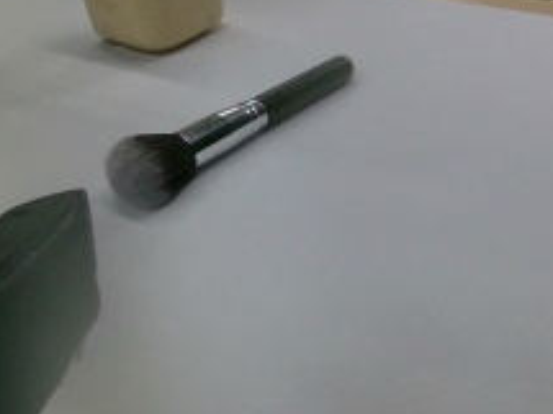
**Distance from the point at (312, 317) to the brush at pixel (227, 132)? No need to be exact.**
12 cm

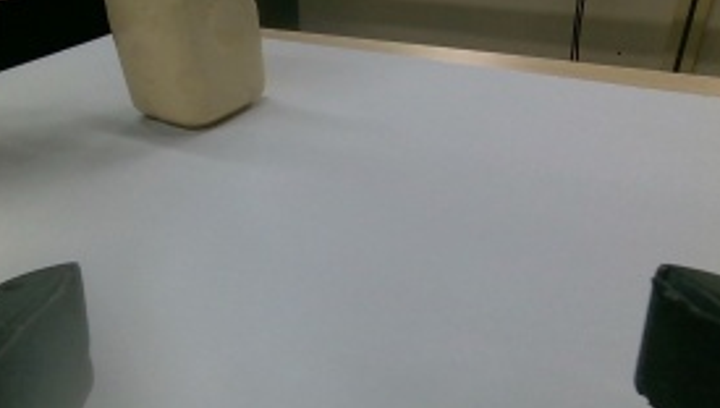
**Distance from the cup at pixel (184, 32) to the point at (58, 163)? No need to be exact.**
12 cm

